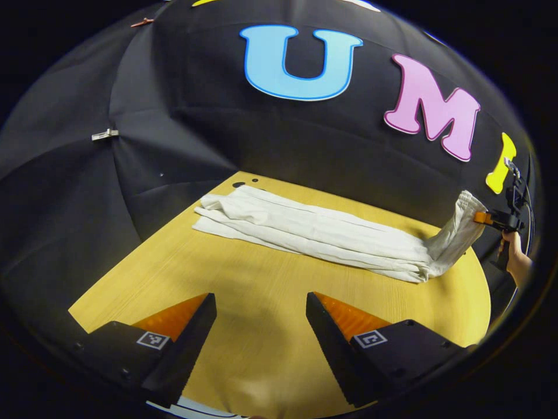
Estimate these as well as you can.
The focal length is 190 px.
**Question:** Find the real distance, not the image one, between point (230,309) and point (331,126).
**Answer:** 528 mm

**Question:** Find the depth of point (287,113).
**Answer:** 453 mm

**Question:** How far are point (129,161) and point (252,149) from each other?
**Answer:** 461 mm

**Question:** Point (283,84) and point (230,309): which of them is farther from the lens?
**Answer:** point (283,84)

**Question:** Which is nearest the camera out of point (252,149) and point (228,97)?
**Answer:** point (228,97)

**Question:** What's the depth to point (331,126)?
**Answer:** 450 mm

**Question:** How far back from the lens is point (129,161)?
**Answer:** 496 mm

